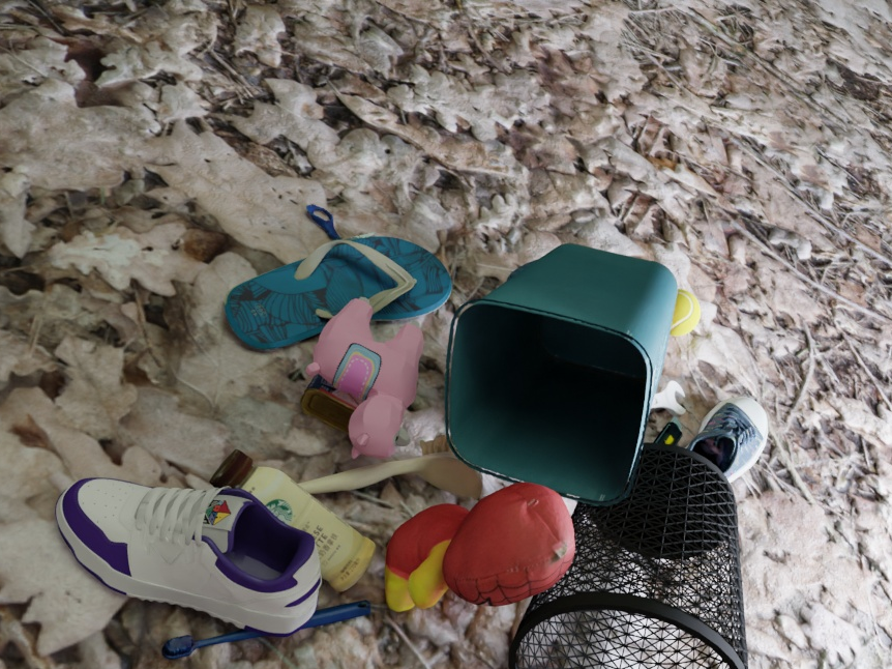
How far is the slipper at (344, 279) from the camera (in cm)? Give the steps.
Edges: (224, 315), (443, 266)
Real size parallel to the image plane ≈ 26.0 cm
Size in the image = sqrt((443 - 224)^2 + (315 - 266)^2) = 224 px
Focal length ≈ 950 px
Distance = focal length * real size / size in the image = 950 * 26.0 / 224 = 110.3 cm
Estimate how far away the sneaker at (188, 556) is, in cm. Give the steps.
Edges: (56, 507), (322, 581)
Real size parallel to the image plane ≈ 23.7 cm
Size in the image = sqrt((322 - 56)^2 + (581 - 507)^2) = 276 px
Distance = focal length * real size / size in the image = 950 * 23.7 / 276 = 81.6 cm
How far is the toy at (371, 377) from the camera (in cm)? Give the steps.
Edges: (407, 323), (356, 457)
Real size parallel to the image plane ≈ 14.6 cm
Size in the image = sqrt((407 - 356)^2 + (457 - 323)^2) = 143 px
Distance = focal length * real size / size in the image = 950 * 14.6 / 143 = 97.0 cm
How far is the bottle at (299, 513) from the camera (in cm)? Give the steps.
Edges: (225, 457), (363, 575)
Real size parallel to the image plane ≈ 16.9 cm
Size in the image = sqrt((363 - 225)^2 + (575 - 457)^2) = 182 px
Distance = focal length * real size / size in the image = 950 * 16.9 / 182 = 88.2 cm
